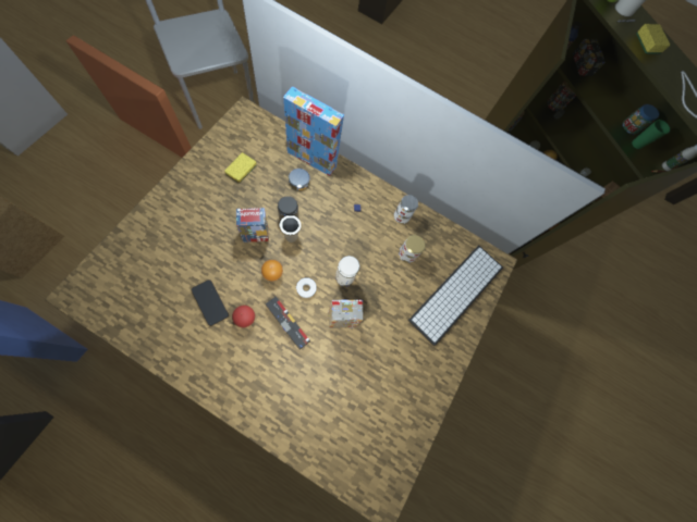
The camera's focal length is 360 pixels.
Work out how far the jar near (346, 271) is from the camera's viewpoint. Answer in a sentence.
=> That's 3.9 feet.
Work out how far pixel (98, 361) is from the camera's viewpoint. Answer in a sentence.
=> That's 6.2 feet.
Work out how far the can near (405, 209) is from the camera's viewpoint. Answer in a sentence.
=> That's 4.4 feet.
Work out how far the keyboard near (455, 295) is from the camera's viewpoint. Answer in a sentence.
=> That's 4.4 feet.
